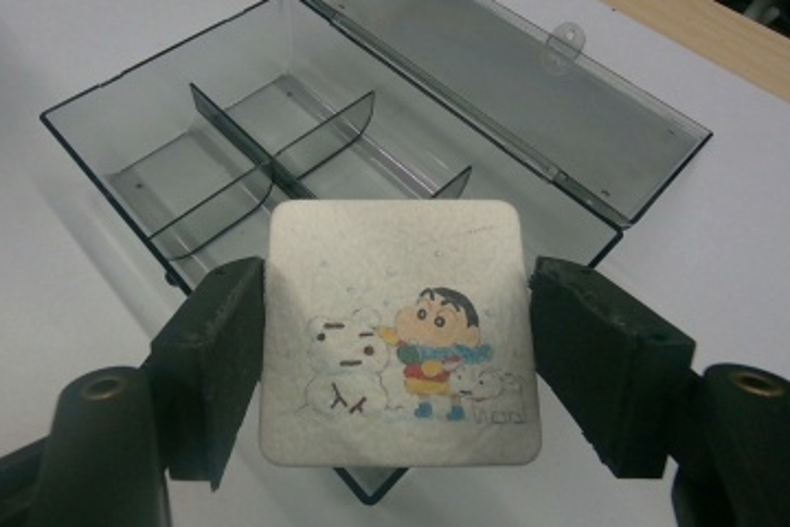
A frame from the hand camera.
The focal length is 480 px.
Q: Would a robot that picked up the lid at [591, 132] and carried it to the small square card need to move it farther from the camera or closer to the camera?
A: closer
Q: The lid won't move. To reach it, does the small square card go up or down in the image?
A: up
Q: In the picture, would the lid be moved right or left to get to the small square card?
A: left
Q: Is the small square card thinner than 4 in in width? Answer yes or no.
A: yes
